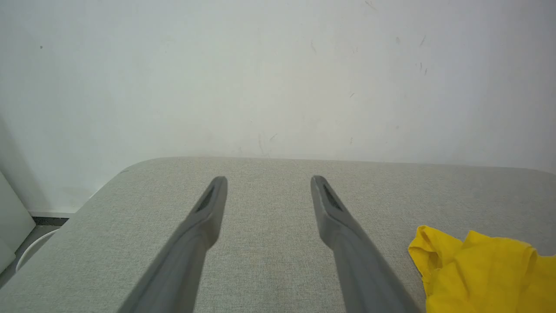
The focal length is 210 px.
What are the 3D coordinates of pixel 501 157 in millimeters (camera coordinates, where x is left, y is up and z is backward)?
(-751, -21, -673)

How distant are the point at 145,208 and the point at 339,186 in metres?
0.309

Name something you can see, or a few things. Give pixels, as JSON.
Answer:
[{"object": "garment", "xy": [486, 269]}]

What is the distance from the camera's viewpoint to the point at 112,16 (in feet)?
1.495

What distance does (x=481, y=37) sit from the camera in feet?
1.610

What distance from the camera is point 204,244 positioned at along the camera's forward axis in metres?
0.076

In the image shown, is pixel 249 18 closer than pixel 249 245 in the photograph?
No

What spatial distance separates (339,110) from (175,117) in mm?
454

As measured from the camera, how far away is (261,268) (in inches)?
8.93

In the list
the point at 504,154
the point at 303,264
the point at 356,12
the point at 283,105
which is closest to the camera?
the point at 303,264

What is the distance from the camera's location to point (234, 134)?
2.025 ft

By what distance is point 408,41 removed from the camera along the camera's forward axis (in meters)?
0.499

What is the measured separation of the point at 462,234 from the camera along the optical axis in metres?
0.269

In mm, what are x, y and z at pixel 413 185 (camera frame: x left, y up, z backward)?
(-242, -62, -372)

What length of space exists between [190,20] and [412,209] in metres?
0.574

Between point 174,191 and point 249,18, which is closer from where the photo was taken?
point 174,191

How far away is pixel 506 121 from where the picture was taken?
0.611 meters

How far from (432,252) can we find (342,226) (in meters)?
0.235
